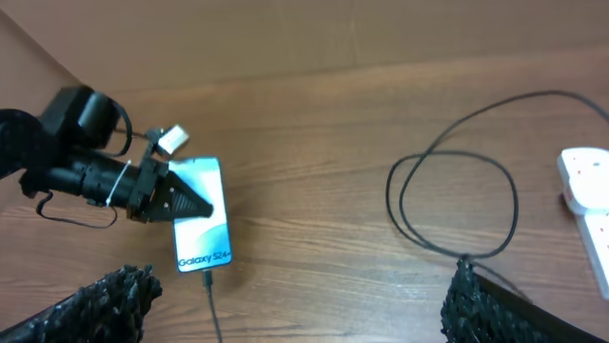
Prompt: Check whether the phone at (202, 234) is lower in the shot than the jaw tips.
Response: No.

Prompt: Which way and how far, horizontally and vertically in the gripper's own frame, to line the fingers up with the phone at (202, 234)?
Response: Left by 13.8 cm, down by 18.5 cm.

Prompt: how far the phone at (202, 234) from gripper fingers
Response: Approximately 35.9 cm.

